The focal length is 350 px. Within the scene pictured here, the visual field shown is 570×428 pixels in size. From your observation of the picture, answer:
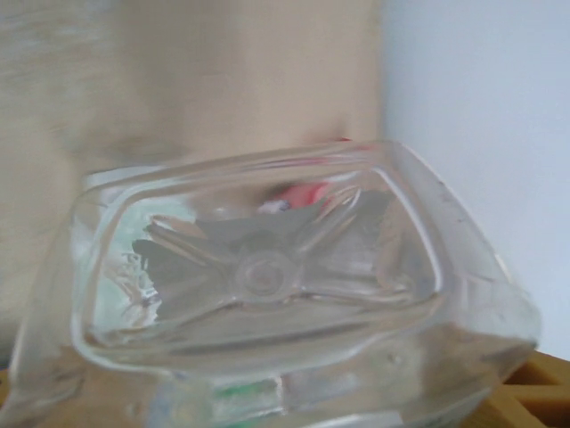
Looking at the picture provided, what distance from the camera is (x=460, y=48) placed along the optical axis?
1.658 ft

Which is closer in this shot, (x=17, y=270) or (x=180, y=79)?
(x=17, y=270)

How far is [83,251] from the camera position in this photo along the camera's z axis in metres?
0.223

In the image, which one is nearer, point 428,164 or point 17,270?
point 17,270

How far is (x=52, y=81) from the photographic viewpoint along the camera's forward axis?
180 mm

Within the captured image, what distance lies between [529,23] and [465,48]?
0.078 meters

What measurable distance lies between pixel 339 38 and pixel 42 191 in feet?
1.057

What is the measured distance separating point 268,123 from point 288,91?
39mm

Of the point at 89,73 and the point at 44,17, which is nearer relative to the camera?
the point at 44,17

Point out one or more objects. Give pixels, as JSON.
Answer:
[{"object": "square clear bottle", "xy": [268, 277]}]

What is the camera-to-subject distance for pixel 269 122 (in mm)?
329

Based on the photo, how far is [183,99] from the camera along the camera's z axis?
0.247m

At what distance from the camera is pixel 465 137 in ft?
1.911

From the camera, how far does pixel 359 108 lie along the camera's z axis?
466 mm

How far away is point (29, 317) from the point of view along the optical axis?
0.207 meters

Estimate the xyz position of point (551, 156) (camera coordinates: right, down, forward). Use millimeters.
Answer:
(408, -83, 518)

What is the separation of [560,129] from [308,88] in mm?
392

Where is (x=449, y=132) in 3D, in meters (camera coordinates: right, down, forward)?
(0.289, -0.136, 0.595)
